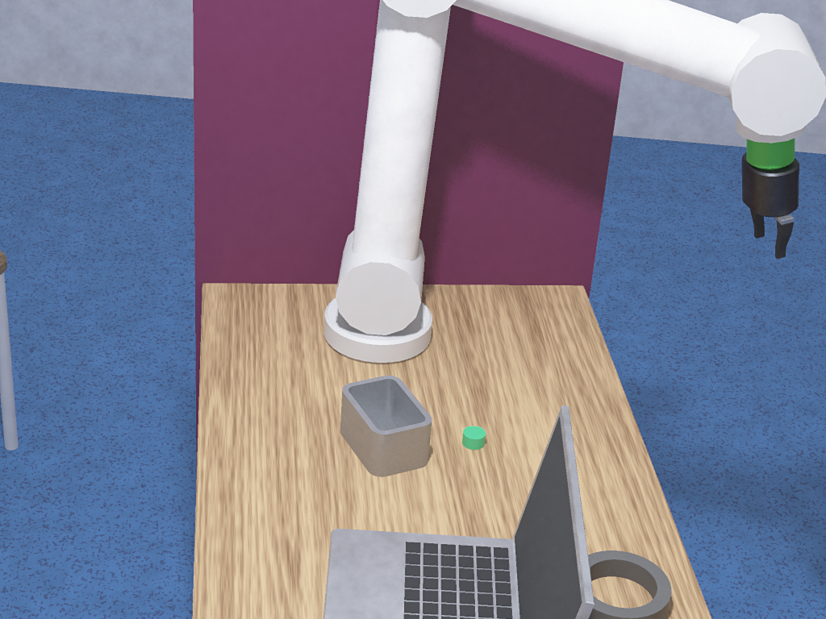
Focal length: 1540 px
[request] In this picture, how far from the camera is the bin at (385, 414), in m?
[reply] 1.87 m
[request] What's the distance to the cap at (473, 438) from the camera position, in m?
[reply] 1.83 m
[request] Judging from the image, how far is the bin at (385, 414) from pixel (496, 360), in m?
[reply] 0.21 m
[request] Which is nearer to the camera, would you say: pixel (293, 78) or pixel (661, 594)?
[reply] Pixel (661, 594)
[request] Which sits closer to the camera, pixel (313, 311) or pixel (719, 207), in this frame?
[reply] Pixel (313, 311)
